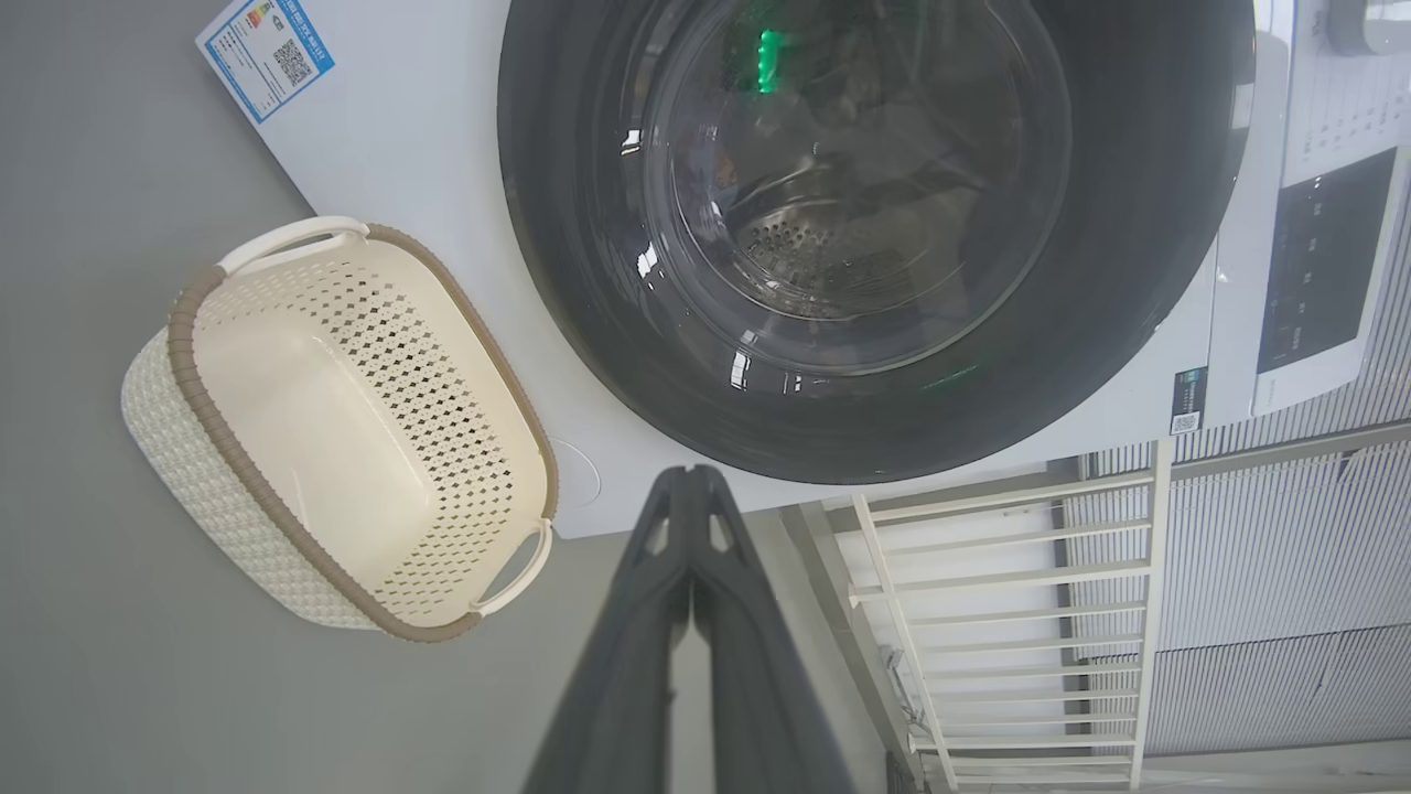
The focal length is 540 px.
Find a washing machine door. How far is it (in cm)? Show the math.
Location: (1103, 330)
Edge pixels: (518, 242), (1212, 242)
Apparent size = 1212 − 518 = 694 px
Physical size ≈ 45.8 cm
Distance = focal length × physical size ÷ apparent size = 540 × 45.8 ÷ 694 = 35.6 cm
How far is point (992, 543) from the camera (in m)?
1.42
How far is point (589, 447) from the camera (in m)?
0.56
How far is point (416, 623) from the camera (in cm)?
37.4
